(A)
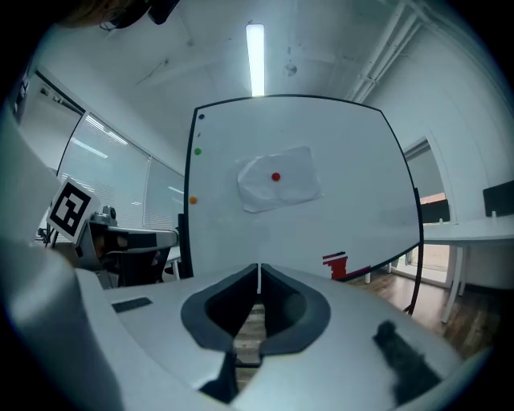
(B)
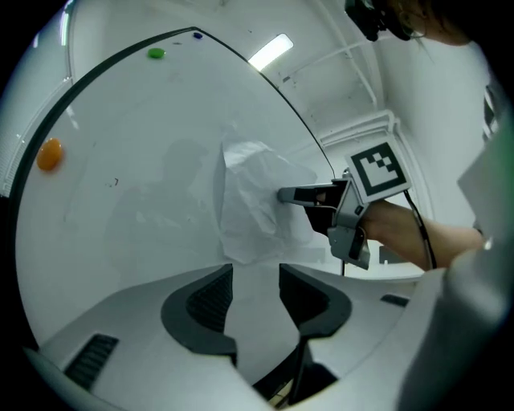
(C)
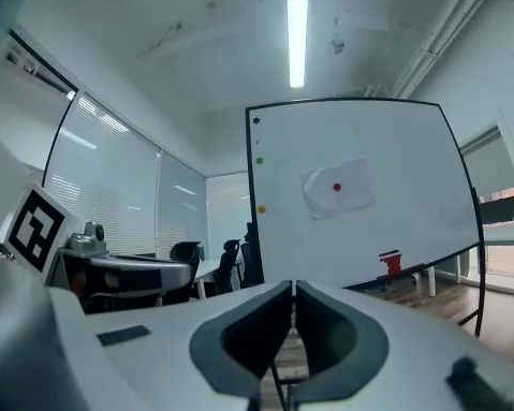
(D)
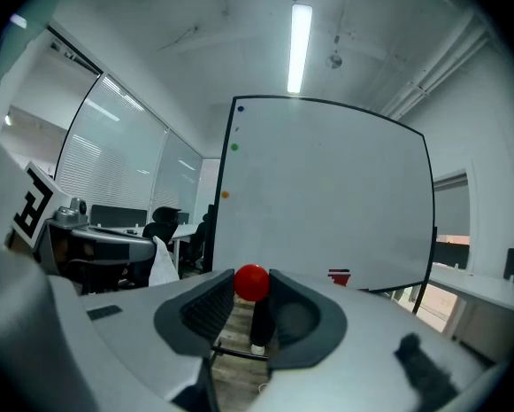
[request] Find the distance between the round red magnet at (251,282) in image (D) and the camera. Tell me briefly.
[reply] Maybe 4.1 inches.
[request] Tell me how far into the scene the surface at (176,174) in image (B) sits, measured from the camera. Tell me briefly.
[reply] Roughly 4.2 inches from the viewpoint.
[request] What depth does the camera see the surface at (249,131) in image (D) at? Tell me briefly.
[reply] 21.8 inches or so.
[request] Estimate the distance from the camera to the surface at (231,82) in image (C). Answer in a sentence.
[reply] The surface at (231,82) in image (C) sits about 98.7 inches away.
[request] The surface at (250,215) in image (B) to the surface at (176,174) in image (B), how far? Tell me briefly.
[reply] 4.1 inches or so.
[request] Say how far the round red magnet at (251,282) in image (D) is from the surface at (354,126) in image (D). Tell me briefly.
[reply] Around 30.1 inches, point to point.
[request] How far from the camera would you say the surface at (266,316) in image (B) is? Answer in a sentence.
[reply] That's 6.2 inches.
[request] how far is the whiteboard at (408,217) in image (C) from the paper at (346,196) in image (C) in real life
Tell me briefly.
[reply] approx 11.8 inches
